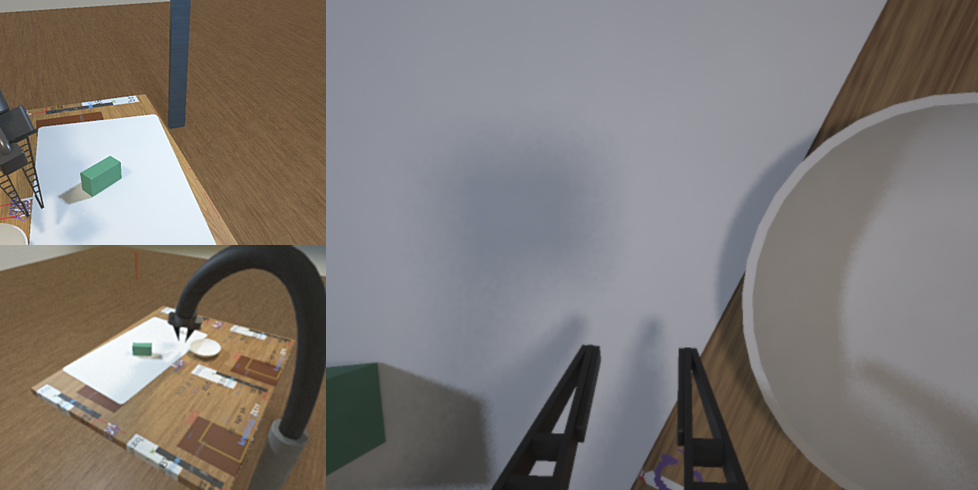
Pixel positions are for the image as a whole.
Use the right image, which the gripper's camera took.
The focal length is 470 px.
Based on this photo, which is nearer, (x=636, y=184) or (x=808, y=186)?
(x=808, y=186)

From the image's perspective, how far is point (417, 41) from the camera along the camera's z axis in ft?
0.618

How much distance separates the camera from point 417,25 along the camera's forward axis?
0.188m

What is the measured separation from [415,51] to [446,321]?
0.107 metres

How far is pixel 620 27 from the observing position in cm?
17.5

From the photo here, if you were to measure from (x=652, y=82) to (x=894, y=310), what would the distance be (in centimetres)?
11.6

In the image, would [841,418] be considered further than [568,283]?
No

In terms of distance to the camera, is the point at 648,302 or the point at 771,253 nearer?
the point at 771,253

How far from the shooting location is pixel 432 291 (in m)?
0.187

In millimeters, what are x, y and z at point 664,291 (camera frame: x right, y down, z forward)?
(5, 17, 172)

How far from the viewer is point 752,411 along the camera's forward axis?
168 millimetres

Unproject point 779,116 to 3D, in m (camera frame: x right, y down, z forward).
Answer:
(0.045, -0.046, 0.166)

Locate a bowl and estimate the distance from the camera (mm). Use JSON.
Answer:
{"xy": [900, 305], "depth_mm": 156}

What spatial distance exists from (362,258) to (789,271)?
0.166m

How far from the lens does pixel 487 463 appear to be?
184 millimetres

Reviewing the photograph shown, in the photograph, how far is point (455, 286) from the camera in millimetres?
186

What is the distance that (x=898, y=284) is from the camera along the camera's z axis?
0.511ft

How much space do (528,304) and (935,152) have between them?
14.9 cm
